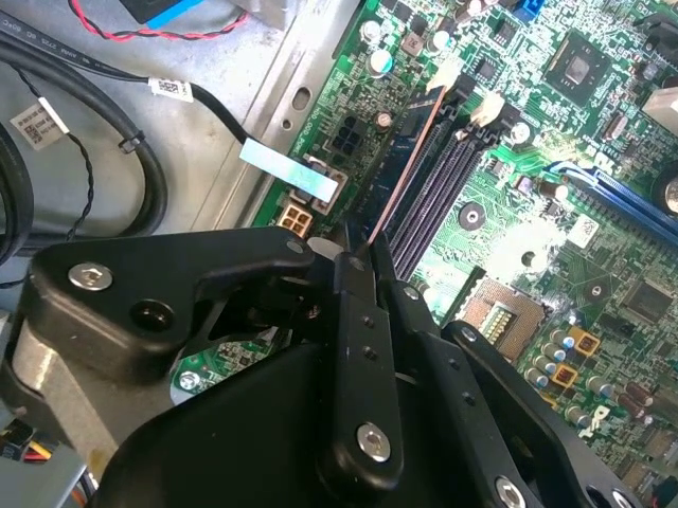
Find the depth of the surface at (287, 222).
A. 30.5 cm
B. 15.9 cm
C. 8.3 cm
B
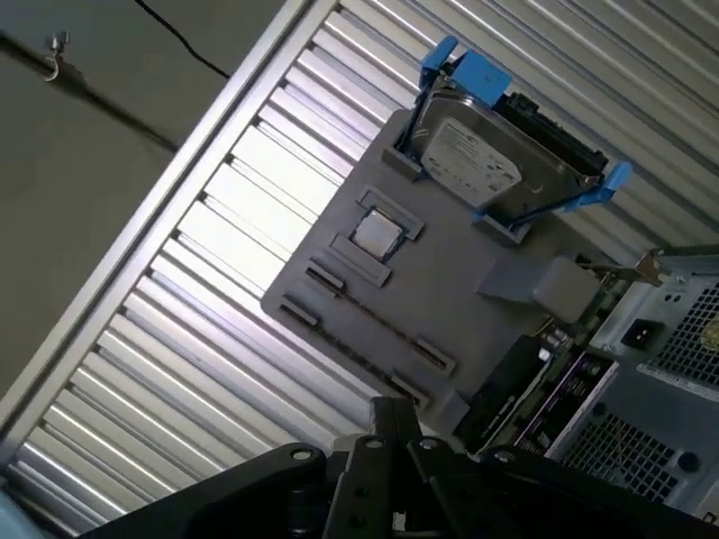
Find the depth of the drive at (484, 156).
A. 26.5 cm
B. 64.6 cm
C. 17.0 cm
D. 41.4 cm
A
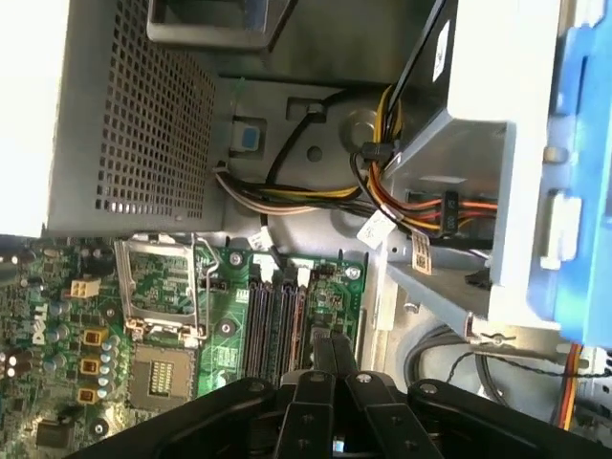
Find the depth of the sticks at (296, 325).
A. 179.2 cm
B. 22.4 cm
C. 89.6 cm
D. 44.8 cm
B
